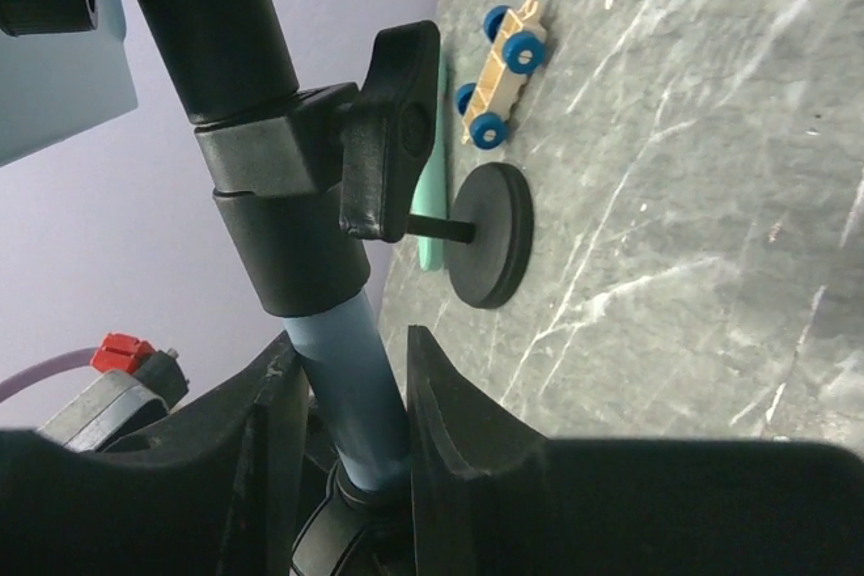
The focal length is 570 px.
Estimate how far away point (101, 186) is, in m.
0.641
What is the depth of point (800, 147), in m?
0.218
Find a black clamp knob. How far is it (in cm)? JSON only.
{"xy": [386, 130], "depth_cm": 9.8}
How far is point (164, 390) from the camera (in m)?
0.205
